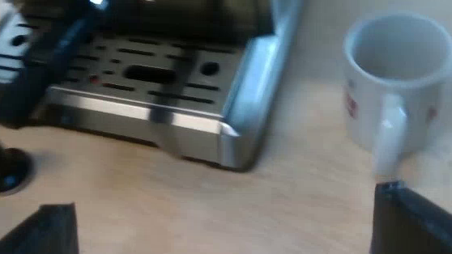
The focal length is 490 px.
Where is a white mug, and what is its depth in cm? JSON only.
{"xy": [399, 53], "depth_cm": 43.8}
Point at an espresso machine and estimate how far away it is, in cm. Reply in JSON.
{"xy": [147, 31], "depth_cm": 51.7}
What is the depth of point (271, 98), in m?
0.47
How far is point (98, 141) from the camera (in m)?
0.51
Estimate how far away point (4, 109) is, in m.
0.33
